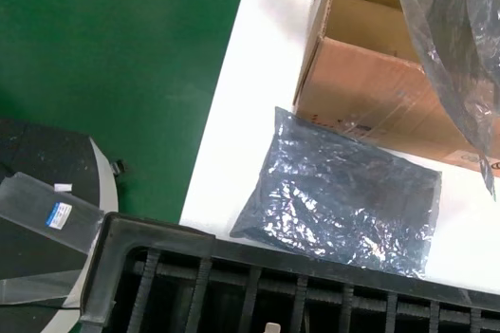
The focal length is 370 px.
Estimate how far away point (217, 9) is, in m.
1.297
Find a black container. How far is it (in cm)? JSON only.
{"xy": [179, 300], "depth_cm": 37.5}
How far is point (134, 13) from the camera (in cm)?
123.5
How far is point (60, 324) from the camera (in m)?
0.800
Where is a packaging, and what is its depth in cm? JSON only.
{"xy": [335, 199], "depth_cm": 43.9}
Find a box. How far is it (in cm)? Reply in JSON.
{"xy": [364, 86], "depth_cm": 37.5}
